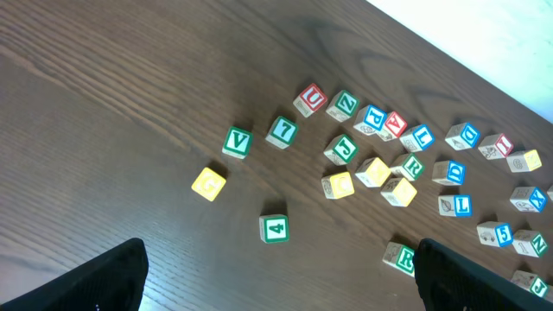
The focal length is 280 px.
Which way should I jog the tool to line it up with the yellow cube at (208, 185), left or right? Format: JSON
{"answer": "left"}
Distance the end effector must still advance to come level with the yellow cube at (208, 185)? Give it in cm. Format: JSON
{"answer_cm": 21.2}
